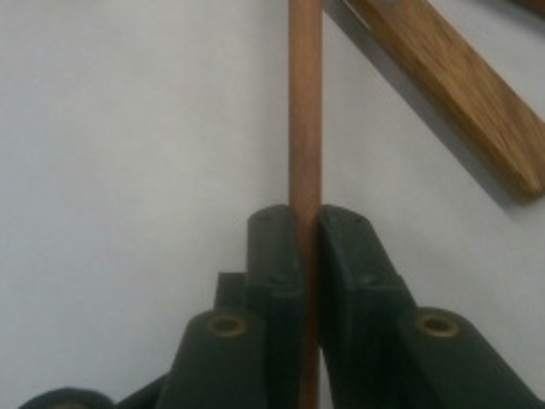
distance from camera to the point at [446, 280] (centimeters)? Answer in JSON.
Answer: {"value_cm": 11.8}
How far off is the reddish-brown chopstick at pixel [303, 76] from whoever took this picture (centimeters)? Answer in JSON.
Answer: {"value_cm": 9.0}
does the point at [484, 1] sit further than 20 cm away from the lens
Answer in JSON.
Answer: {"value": false}
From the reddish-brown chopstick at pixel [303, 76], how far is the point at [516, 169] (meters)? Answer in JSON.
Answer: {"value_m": 0.057}
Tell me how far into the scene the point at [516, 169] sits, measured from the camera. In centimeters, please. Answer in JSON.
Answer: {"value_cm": 11.3}
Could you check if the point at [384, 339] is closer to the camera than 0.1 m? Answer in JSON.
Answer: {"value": true}
